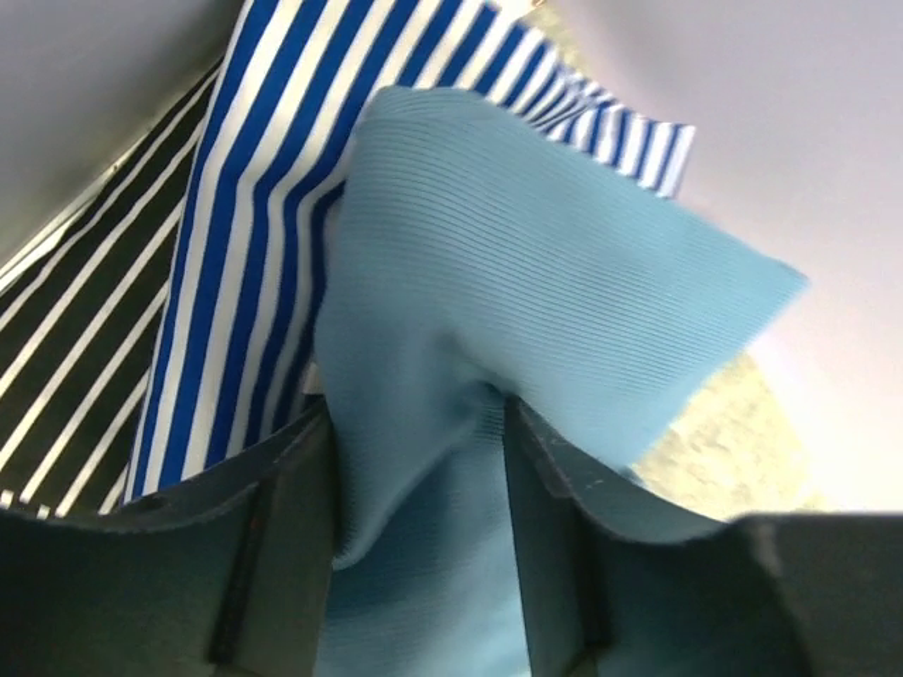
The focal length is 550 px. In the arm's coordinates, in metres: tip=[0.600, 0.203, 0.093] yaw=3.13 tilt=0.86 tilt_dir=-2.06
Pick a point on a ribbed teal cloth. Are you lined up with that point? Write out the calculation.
Ribbed teal cloth: pixel (502, 267)
Where the gripper would land if lowered straight down: (427, 407)
Gap right in the picture ≈ 0.014 m
Gap up in the picture ≈ 0.037 m
Picture right, in the arm's axes = (cos(yaw), sin(yaw)) = (cos(3.13), sin(3.13)) = (-1.000, 0.012)
Picture up, in the arm's axes = (-sin(yaw), cos(yaw)) = (-0.012, -1.000)
Move = gap right × picture right + gap up × picture up = 0.014 × (-1.000, 0.012) + 0.037 × (-0.012, -1.000) = (-0.014, -0.037) m
New position = tip + move = (0.600, 0.203) + (-0.014, -0.037) = (0.586, 0.166) m
Length of the move = √((-0.014)² + (-0.037)²) = 0.040 m
Lined up (within 0.02 m)? 0.040 ≥ 0.02, so no
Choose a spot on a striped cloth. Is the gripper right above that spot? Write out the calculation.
Striped cloth: pixel (305, 59)
Where the gripper would land if lowered straight down: (427, 407)
Gap right in the picture ≈ -0.028 m
Gap up in the picture ≈ 0.088 m
Picture right, in the arm's axes = (cos(yaw), sin(yaw)) = (cos(3.13), sin(3.13)) = (-1.000, 0.012)
Picture up, in the arm's axes = (-sin(yaw), cos(yaw)) = (-0.012, -1.000)
Move = gap right × picture right + gap up × picture up = -0.028 × (-1.000, 0.012) + 0.088 × (-0.012, -1.000) = (0.027, -0.088) m
New position = tip + move = (0.600, 0.203) + (0.027, -0.088) = (0.627, 0.115) m
Length of the move = √(0.027² + (-0.088)²) = 0.092 m
Lined up (within 0.02 m)? 0.092 ≥ 0.02, so no
